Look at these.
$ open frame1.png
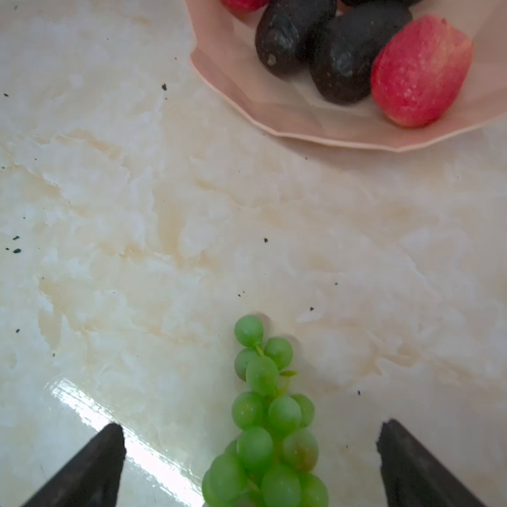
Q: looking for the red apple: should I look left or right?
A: Right
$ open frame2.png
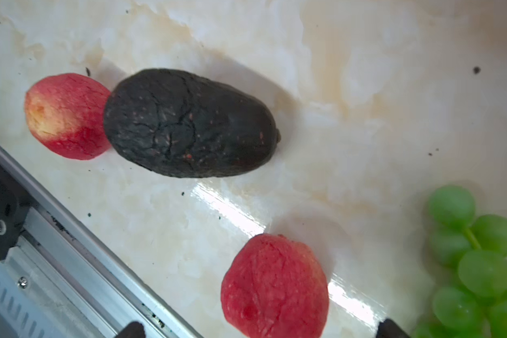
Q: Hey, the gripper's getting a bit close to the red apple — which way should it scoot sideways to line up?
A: Left
